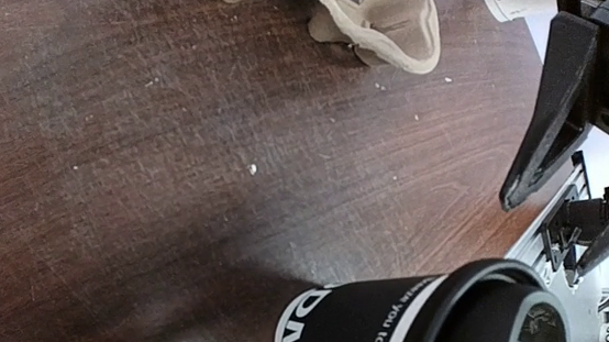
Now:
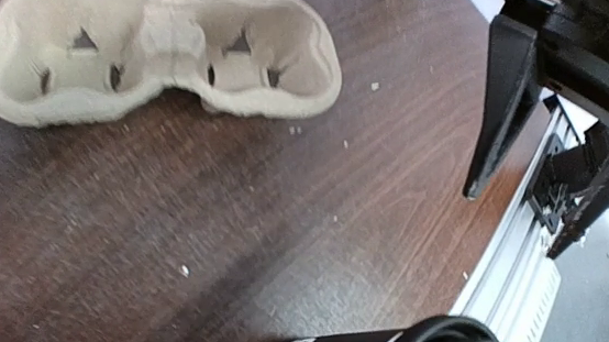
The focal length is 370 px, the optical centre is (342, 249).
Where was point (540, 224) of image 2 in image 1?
[545, 259]
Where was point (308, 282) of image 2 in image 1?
[358, 226]
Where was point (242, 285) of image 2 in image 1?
[302, 204]
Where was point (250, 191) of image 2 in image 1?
[330, 122]
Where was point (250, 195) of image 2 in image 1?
[330, 124]
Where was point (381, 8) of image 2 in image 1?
[466, 17]
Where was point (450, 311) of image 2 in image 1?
hidden
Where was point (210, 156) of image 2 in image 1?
[304, 76]
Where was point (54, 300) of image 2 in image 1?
[106, 147]
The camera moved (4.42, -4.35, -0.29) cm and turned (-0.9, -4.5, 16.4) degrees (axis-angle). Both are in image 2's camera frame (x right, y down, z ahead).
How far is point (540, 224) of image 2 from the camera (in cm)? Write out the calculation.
In image 1: (545, 259)
Lens distortion: too large to triangulate
Depth ~ 41.2 cm
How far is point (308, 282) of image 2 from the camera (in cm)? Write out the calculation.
In image 1: (358, 226)
Lens distortion: small
Corrected for the turn = (358, 226) rotated by (0.9, 4.5, -16.4) degrees = (379, 212)
Shift in x = 379 - 308 = 71 px
Pixels from centre = 379 - 342 = 37 px
Depth = (focal length * move right - pixels from centre * move ahead) / shift = (370 * 4.42 - 37 * (-0.29)) / 71 = (1635.4 - (-10.73)) / 71 = 1646.13 / 71 = 23.2 cm
